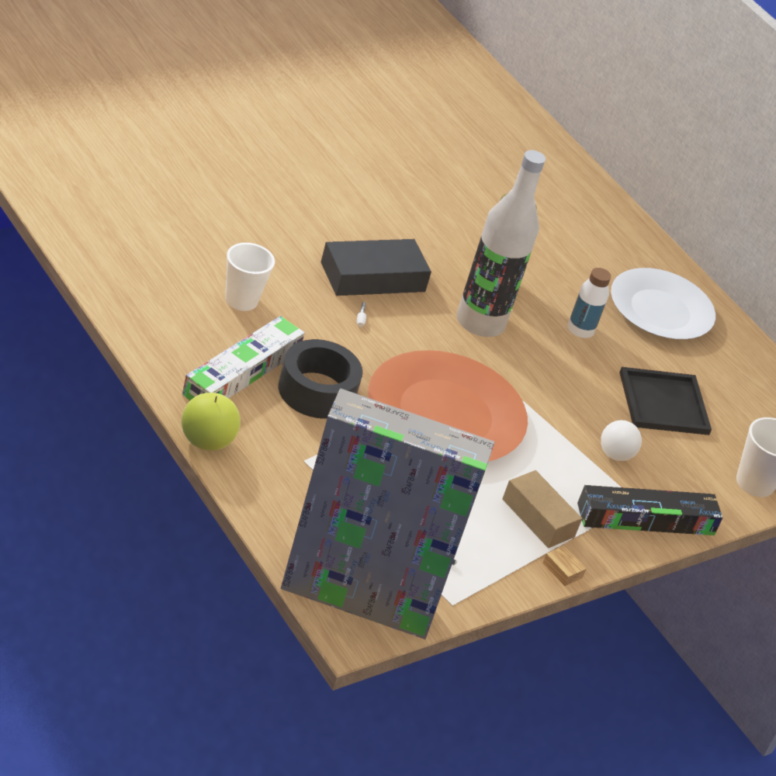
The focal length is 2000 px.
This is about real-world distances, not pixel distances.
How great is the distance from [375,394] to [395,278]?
0.820 ft

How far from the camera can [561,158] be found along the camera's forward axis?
334.0cm

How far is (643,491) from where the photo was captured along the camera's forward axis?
270.9 centimetres

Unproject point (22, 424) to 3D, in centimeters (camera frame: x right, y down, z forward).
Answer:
(-64.4, 6.4, 352.2)

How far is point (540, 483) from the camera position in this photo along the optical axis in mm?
2674

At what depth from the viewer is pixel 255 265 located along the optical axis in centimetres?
287.2

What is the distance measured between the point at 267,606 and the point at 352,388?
0.728 meters

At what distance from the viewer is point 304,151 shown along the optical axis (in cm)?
319.1

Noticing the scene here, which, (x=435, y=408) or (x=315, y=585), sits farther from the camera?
(x=435, y=408)

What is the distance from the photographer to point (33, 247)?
2.891m

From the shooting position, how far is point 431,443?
2295mm

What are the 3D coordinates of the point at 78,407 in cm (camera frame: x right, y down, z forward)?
(-55.4, 3.5, 358.4)

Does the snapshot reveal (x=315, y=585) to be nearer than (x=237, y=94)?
Yes

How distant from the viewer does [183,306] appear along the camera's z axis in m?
2.844

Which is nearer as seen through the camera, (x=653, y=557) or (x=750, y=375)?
(x=653, y=557)

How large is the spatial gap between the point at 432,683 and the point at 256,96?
1.005 m

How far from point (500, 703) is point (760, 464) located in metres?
0.742
